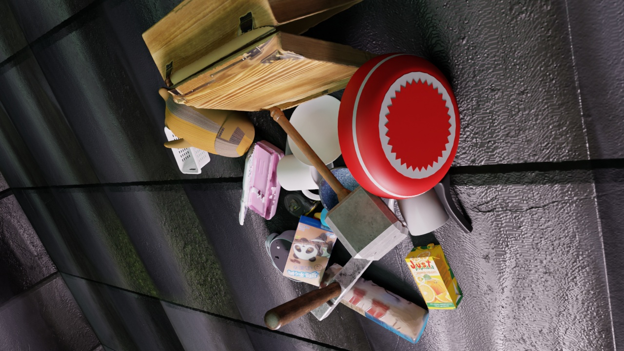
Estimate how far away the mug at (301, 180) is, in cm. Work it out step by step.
Opposite edges: (281, 158), (320, 200)
Physical size ≈ 11.5 cm
Size in the image = √((320 - 281)² + (200 - 158)²) = 57 px
Focal length ≈ 450 px
Distance = focal length × physical size / size in the image = 450 × 11.5 / 57 = 90.8 cm
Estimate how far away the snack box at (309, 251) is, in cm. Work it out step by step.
Opposite edges: (319, 221), (299, 281)
Physical size ≈ 13.9 cm
Size in the image = √((319 - 299)² + (281 - 221)²) = 63 px
Distance = focal length × physical size / size in the image = 450 × 13.9 / 63 = 99.3 cm
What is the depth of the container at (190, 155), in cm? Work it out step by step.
Opposite edges: (164, 132), (210, 160)
Physical size ≈ 13.5 cm
Size in the image = √((210 - 164)² + (160 - 132)²) = 54 px
Distance = focal length × physical size / size in the image = 450 × 13.5 / 54 = 112.5 cm
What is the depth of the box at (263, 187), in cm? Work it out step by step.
Opposite edges: (263, 140), (241, 224)
Physical size ≈ 19.5 cm
Size in the image = √((263 - 241)² + (224 - 140)²) = 87 px
Distance = focal length × physical size / size in the image = 450 × 19.5 / 87 = 100.9 cm
